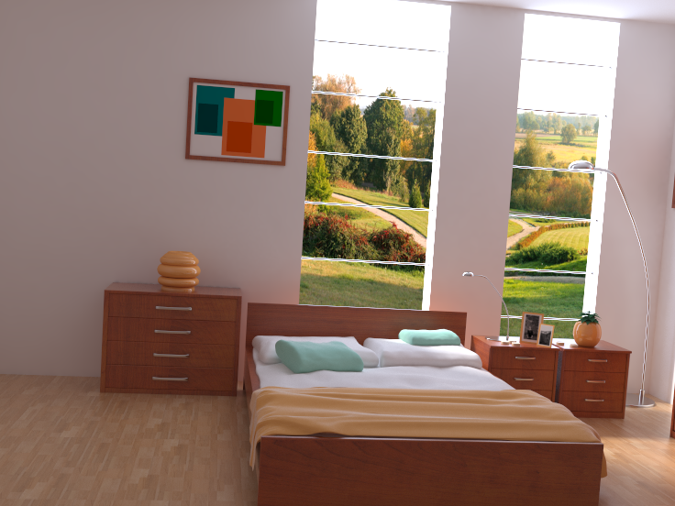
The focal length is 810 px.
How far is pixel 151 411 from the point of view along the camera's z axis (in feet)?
14.9

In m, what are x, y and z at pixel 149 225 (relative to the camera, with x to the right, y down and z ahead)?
(-1.21, -0.17, 5.23)

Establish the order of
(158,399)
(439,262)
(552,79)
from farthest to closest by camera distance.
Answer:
(552,79) > (439,262) > (158,399)

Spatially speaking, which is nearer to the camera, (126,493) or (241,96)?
(126,493)

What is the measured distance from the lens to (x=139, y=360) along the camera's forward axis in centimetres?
488

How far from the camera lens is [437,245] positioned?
5.51m

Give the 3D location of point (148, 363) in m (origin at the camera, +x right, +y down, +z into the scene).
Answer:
(-1.14, 0.67, 4.89)

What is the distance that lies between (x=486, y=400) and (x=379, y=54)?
442 centimetres

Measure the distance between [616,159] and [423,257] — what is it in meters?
2.37

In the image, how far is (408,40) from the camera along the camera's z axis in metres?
7.47

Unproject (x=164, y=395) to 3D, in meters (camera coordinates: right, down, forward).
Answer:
(-1.04, 0.86, 4.89)

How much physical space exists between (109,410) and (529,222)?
14.6 ft

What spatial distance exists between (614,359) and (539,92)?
3253 mm

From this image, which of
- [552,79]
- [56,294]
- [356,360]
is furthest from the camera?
[552,79]

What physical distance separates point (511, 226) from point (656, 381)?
88.8 inches

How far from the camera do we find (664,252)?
5.72 metres

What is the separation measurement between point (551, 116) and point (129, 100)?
402 cm

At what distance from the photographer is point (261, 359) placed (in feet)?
14.9

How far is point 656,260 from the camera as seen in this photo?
5744mm

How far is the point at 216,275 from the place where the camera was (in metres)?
5.31

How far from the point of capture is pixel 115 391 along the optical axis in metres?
4.87

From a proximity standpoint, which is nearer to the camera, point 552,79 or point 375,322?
point 375,322

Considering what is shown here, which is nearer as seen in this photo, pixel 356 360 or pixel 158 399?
pixel 356 360
